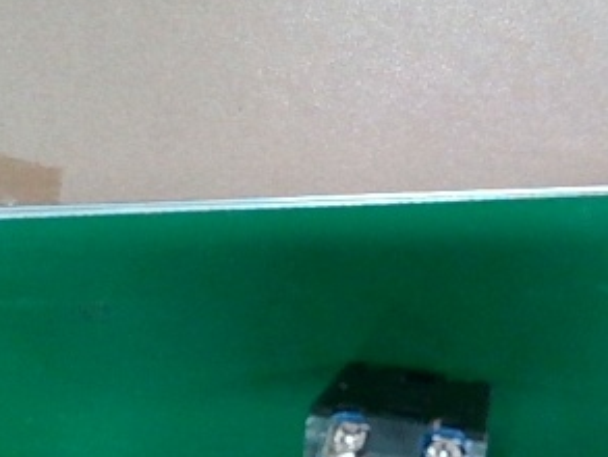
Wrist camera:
> ok so the surface at column 291, row 140 and the surface at column 111, row 420, which one is further away from the camera in this shot
(a) the surface at column 111, row 420 (b) the surface at column 291, row 140
(b) the surface at column 291, row 140
> How far back from the lens is the surface at column 341, row 310?
(a) 9.2 centimetres (b) 5.4 centimetres (c) 15.7 centimetres (d) 27.0 centimetres
(c) 15.7 centimetres
> How much further from the lens than the surface at column 258, row 266 is the surface at column 474, row 148?
(a) 3.0 centimetres (b) 5.7 centimetres
(b) 5.7 centimetres
> What is the depth value of the surface at column 111, row 339?
(a) 10.4 centimetres (b) 27.1 centimetres (c) 16.8 centimetres
(c) 16.8 centimetres
